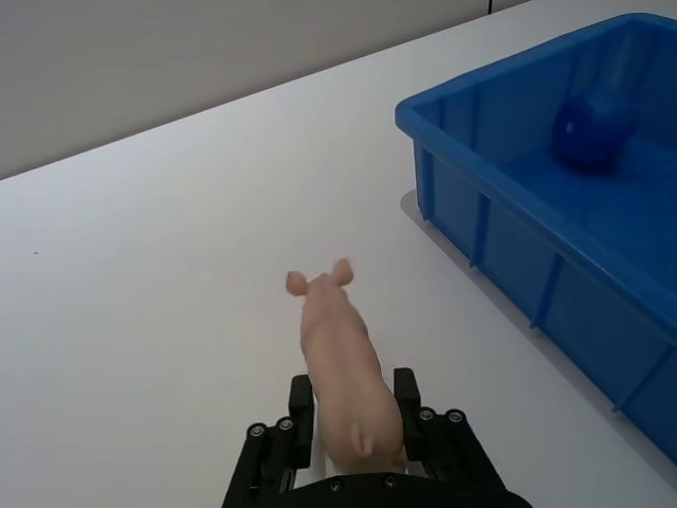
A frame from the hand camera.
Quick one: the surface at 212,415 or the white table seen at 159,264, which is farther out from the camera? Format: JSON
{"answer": "white table seen at 159,264"}
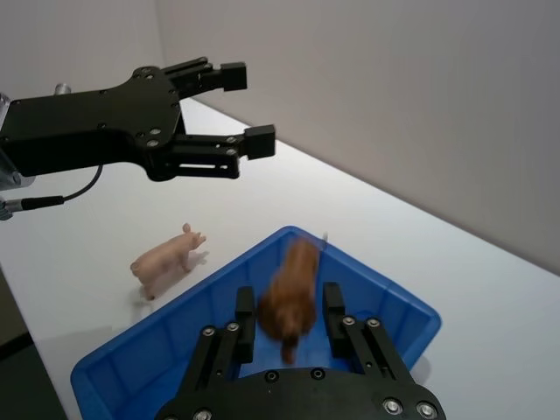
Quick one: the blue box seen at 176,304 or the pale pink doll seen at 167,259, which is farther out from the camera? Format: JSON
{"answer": "pale pink doll"}
